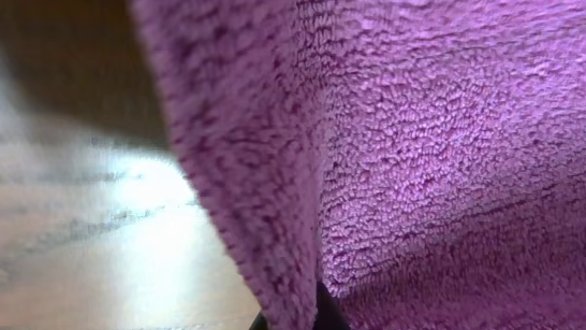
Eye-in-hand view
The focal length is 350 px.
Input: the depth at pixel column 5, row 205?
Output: 7.8 cm.
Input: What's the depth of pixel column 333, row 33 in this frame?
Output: 7.6 cm.
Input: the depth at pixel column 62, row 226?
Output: 8.6 cm.
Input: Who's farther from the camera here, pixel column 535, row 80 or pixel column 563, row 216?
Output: Pixel column 563, row 216.
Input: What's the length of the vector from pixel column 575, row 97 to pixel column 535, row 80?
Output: 2.0 cm.
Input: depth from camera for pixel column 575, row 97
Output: 10.8 cm.
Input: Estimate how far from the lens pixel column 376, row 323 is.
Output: 12.0 cm.
